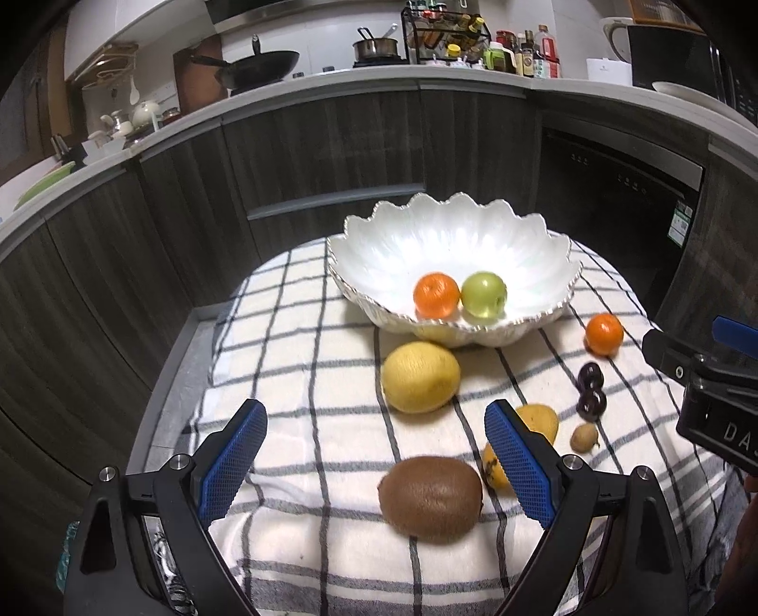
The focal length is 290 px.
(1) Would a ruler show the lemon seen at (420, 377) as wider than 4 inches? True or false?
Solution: false
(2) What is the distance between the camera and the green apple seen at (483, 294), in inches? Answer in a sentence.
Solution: The green apple seen at (483, 294) has a depth from the camera of 10.5 inches.
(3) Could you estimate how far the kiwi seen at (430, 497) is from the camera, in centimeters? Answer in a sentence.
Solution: The kiwi seen at (430, 497) appears at a camera distance of 13.4 centimeters.
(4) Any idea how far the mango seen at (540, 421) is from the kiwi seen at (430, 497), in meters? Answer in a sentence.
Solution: From the mango seen at (540, 421) to the kiwi seen at (430, 497) it is 0.098 meters.
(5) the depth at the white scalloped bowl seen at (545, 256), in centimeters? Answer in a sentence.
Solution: The white scalloped bowl seen at (545, 256) is at a depth of 31.3 centimeters.
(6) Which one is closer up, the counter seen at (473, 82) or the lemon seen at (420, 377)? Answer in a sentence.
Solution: In the comparison between the counter seen at (473, 82) and the lemon seen at (420, 377), the closer to the camera is the lemon.
